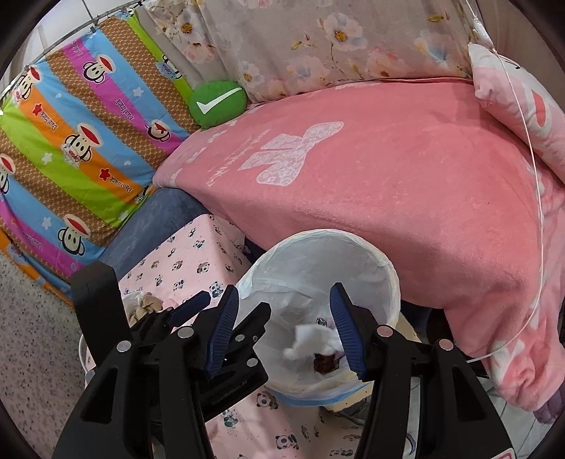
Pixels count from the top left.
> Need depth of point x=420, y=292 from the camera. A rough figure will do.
I'd estimate 13 inches.
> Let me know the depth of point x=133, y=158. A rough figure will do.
I'd estimate 35 inches.
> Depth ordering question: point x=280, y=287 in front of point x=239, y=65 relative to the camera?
yes
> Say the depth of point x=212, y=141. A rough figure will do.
About 35 inches.
